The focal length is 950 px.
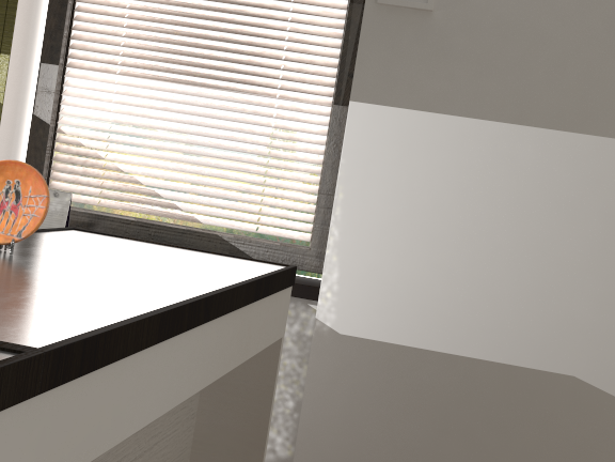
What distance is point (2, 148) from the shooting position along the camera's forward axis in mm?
3493

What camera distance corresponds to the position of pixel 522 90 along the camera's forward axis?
298 cm

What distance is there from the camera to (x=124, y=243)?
8.42 ft

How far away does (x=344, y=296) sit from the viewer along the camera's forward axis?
3.11 m

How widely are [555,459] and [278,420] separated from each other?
94 centimetres

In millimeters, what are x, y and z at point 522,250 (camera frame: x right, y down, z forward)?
(688, 63, 2991)

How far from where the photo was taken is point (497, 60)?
2.99 metres

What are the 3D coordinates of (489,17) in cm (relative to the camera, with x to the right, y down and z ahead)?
(58, -68, 299)

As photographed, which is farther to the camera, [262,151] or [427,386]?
[262,151]

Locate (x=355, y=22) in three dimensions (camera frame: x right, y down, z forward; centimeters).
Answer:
(17, -74, 334)

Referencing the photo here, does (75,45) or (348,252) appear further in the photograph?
(75,45)

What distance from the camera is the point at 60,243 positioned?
92.4 inches

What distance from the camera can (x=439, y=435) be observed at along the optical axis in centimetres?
306

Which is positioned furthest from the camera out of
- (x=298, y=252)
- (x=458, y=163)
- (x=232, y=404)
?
(x=298, y=252)

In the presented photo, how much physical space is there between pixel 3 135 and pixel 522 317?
6.38ft

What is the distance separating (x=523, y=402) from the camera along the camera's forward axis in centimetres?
301

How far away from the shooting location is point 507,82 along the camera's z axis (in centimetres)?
298

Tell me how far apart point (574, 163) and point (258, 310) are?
4.08ft

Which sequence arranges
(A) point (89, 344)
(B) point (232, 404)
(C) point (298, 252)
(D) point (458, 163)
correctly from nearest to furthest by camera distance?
(A) point (89, 344) → (B) point (232, 404) → (D) point (458, 163) → (C) point (298, 252)

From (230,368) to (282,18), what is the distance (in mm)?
1709

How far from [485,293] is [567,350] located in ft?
1.03

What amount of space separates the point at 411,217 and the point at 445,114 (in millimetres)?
349
